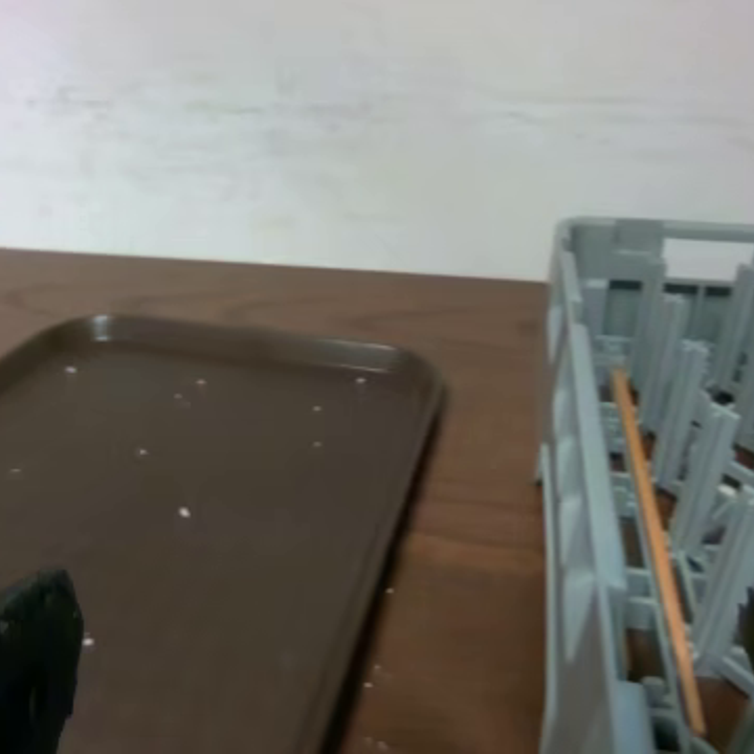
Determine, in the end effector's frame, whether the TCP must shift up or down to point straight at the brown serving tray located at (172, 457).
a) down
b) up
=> a
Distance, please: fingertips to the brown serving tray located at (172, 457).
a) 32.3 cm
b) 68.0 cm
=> a
